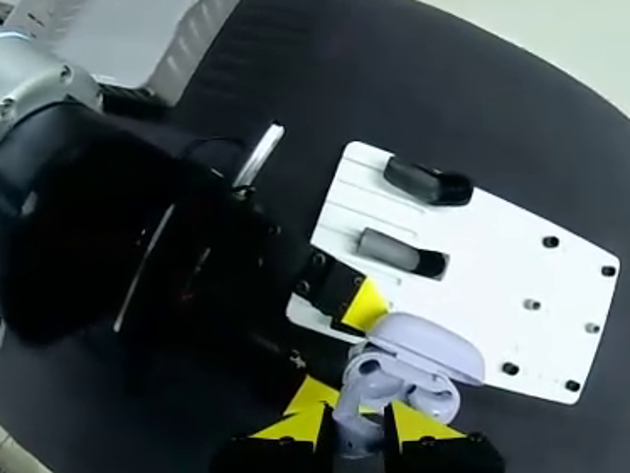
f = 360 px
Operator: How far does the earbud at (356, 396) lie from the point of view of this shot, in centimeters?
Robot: Roughly 11.9 centimeters.
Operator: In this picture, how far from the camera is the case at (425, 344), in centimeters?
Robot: Roughly 11.7 centimeters.
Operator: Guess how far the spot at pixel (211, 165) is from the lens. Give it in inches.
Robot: Roughly 12.0 inches.
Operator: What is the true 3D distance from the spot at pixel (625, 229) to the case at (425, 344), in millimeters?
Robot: Roughly 332 millimeters.
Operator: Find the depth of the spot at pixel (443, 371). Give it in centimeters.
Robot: Roughly 12.0 centimeters.
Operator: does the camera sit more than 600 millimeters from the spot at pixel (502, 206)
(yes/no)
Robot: No.
